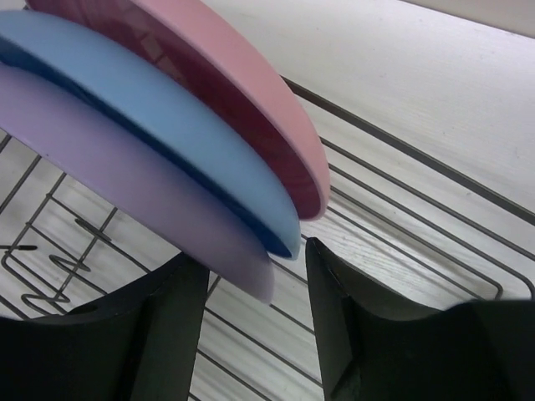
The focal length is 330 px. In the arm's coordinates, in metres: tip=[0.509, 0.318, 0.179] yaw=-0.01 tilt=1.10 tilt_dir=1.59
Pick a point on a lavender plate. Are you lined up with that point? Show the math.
Lavender plate: at (126, 175)
Spot straight below the gripper: (257, 245)
Offset right in the picture ≈ -0.033 m
Offset up in the picture ≈ 0.016 m
Picture right, in the arm's axes = (cos(yaw), sin(yaw)) = (cos(-0.01), sin(-0.01)) = (1.000, -0.010)
Picture up, in the arm's axes = (-sin(yaw), cos(yaw)) = (0.010, 1.000)
Move = offset right × picture right + offset up × picture up = -0.033 × (1.000, -0.010) + 0.016 × (0.010, 1.000) = (-0.033, 0.016) m
New position = tip + move = (0.509, 0.318) + (-0.033, 0.016) = (0.476, 0.334) m
Length of the move = √((-0.033)² + 0.016²) = 0.037 m
Lined up (within 0.02 m)? 0.037 ≥ 0.02, so no
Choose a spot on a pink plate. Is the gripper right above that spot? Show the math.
Pink plate: at (252, 83)
Spot straight below the gripper: (257, 245)
Offset right in the picture ≈ 0.002 m
Offset up in the picture ≈ 0.055 m
Picture right, in the arm's axes = (cos(yaw), sin(yaw)) = (cos(-0.01), sin(-0.01)) = (1.000, -0.010)
Picture up, in the arm's axes = (-sin(yaw), cos(yaw)) = (0.010, 1.000)
Move = offset right × picture right + offset up × picture up = 0.002 × (1.000, -0.010) + 0.055 × (0.010, 1.000) = (0.003, 0.055) m
New position = tip + move = (0.509, 0.318) + (0.003, 0.055) = (0.512, 0.373) m
Length of the move = √(0.003² + 0.055²) = 0.055 m
Lined up (within 0.02 m)? 0.055 ≥ 0.02, so no
